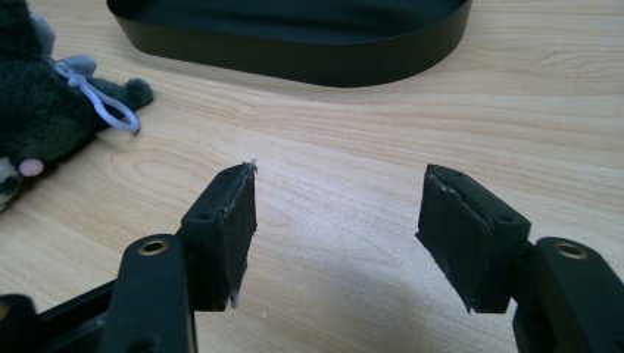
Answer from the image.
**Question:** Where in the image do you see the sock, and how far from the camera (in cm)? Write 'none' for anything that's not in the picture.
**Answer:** none

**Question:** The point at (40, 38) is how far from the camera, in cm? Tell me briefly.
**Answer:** Roughly 16.6 cm from the viewpoint.

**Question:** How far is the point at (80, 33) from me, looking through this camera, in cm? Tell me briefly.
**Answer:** 30.3 cm from the camera.

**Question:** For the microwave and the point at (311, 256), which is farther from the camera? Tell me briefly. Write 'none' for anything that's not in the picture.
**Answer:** none

